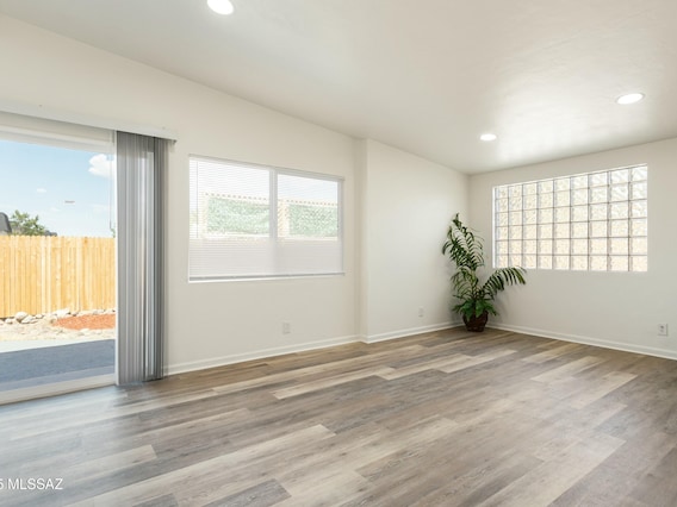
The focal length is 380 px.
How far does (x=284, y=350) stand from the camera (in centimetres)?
428

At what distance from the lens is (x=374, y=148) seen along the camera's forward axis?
4.89 meters

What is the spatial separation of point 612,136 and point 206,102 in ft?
14.2

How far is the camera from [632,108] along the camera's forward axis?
3417 millimetres

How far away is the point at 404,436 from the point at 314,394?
36.5 inches

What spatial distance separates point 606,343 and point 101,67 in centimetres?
608

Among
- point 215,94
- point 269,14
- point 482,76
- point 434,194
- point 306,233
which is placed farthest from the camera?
point 434,194

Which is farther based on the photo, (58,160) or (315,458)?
(58,160)

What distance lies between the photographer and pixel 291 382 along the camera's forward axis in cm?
333

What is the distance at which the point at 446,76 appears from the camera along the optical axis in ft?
10.2

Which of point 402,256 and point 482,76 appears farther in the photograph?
point 402,256

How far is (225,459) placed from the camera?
6.85ft

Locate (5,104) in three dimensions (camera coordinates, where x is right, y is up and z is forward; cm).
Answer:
(-245, 110, 281)

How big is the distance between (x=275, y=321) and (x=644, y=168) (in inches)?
181

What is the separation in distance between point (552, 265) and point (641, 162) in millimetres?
1601

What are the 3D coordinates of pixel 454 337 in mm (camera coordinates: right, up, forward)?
(1582, -1143, 5121)

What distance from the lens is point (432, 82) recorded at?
3250 mm

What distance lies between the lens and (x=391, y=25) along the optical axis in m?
2.55

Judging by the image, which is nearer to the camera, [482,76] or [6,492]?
[6,492]

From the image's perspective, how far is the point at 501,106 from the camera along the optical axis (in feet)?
11.6

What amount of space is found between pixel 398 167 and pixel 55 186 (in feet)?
12.5

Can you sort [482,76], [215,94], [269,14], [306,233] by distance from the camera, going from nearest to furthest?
[269,14], [482,76], [215,94], [306,233]

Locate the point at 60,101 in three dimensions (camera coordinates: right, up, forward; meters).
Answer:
(-2.24, 1.22, 3.07)
